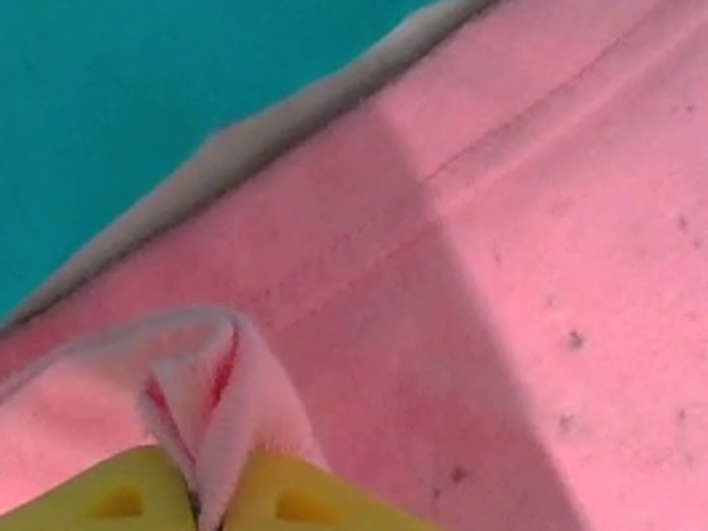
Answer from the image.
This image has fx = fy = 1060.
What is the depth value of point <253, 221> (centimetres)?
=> approx. 15.7 centimetres
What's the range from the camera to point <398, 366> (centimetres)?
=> approx. 17.1 centimetres
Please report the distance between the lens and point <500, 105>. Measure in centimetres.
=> approx. 16.8 centimetres
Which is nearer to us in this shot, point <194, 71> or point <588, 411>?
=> point <194, 71>
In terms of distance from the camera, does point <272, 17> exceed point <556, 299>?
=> no
